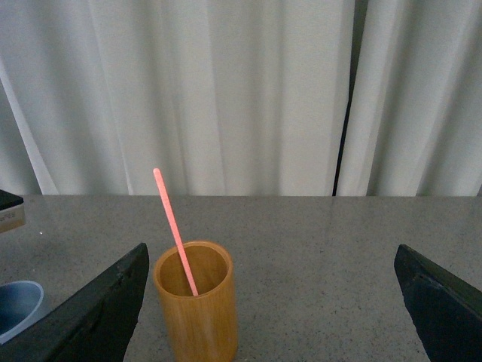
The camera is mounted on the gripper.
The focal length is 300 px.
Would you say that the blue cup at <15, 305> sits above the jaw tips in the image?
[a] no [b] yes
a

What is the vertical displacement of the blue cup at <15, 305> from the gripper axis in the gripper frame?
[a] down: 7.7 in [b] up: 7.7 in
a

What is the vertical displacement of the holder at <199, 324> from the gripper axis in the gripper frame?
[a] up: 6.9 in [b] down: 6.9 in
b

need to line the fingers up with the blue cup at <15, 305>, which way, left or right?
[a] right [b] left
b

